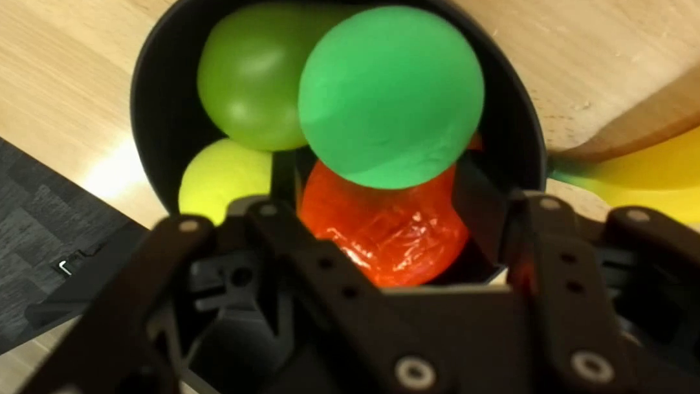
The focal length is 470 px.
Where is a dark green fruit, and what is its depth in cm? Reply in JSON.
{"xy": [253, 81], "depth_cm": 17.3}
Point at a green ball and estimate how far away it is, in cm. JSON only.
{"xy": [389, 94], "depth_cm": 14.1}
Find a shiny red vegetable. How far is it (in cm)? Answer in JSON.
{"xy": [383, 227], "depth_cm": 19.1}
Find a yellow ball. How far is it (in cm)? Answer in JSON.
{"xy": [222, 181], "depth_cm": 19.4}
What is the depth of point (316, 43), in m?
0.17
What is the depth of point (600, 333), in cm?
7.4
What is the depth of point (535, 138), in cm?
15.6
